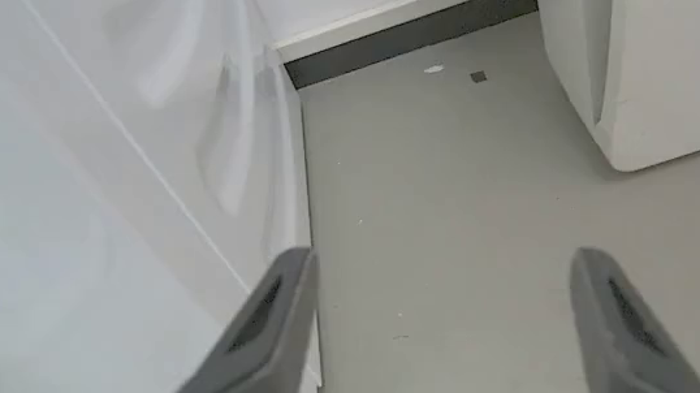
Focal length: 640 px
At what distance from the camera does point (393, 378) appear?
About 51.9 centimetres.

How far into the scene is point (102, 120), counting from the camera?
I'd estimate 31.7 centimetres.

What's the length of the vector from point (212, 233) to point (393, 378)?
About 20.9 centimetres, straight-line.

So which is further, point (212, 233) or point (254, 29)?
Farther: point (254, 29)

